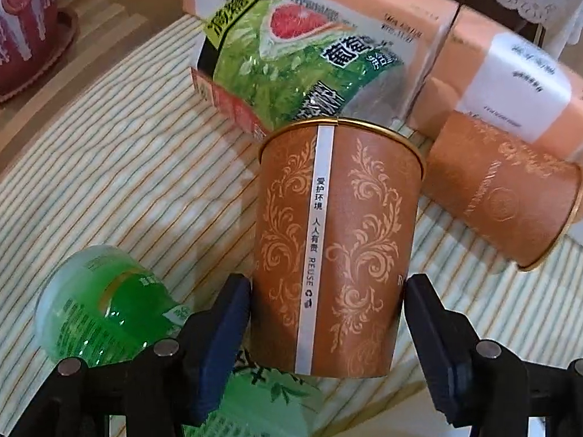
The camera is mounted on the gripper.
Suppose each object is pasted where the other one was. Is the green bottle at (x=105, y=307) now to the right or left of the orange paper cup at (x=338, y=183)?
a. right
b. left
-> a
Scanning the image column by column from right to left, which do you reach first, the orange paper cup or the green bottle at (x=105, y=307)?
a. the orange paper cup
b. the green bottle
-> a
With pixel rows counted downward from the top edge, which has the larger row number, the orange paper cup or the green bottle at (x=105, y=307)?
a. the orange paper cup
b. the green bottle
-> b
